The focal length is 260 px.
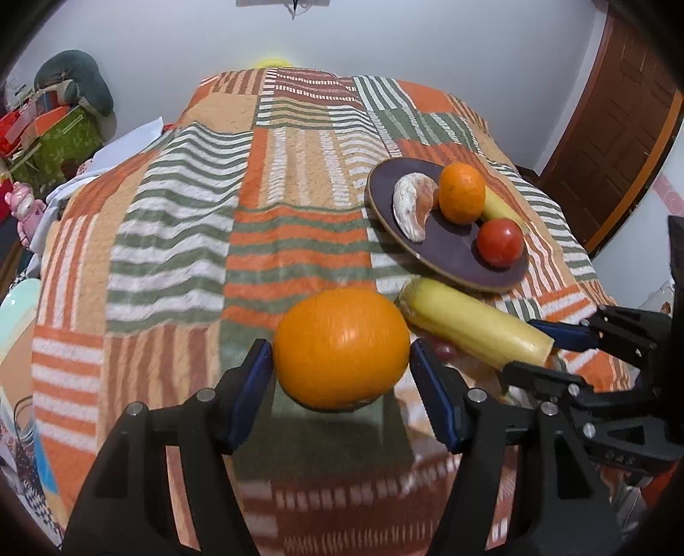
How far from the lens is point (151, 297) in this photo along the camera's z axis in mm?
163

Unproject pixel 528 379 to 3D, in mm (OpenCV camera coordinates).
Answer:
(107, 59, 115)

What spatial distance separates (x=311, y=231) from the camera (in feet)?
0.71

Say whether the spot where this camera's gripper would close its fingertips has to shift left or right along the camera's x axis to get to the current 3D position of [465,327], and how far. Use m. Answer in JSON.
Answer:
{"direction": "right", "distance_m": 0.080}

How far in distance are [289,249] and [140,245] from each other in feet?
0.43

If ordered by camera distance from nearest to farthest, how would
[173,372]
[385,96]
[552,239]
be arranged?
[173,372] < [552,239] < [385,96]

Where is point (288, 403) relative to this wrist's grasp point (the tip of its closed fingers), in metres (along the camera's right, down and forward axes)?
(-0.030, 0.035, 0.000)

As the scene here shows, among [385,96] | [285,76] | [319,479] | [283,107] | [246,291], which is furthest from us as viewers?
[385,96]

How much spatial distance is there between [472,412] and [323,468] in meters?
0.09

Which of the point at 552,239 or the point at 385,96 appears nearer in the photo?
the point at 552,239

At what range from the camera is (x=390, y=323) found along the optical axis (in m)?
0.11

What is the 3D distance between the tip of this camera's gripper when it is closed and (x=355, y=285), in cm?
7.2

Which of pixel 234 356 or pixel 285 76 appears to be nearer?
pixel 234 356

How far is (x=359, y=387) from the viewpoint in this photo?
0.10m

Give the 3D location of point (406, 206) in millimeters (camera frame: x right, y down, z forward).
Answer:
(55, -61, 220)

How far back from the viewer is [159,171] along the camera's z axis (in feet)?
0.68

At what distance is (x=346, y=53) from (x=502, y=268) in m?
1.27

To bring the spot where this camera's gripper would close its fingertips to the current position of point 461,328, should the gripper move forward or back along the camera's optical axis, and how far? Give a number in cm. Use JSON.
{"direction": "forward", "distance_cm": 2.8}

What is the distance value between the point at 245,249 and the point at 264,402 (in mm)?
119

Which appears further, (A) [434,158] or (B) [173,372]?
(A) [434,158]

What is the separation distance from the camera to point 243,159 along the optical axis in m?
0.27

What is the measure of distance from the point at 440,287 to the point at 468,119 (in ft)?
1.67

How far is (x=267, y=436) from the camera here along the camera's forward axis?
0.12 metres

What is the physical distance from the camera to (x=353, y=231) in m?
0.23

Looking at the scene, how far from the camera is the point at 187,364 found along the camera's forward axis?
129 mm

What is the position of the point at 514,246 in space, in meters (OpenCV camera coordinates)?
(0.159, -0.027, 0.207)

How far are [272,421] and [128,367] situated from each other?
0.12 metres
